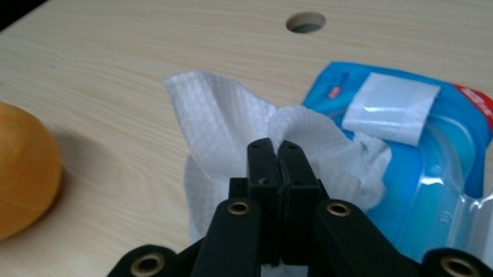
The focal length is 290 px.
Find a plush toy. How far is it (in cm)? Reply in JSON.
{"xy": [13, 155], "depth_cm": 21.5}
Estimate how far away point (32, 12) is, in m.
0.571
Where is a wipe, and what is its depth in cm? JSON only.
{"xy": [226, 117], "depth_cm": 11.4}
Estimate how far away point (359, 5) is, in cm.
35.8
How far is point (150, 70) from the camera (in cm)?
36.4
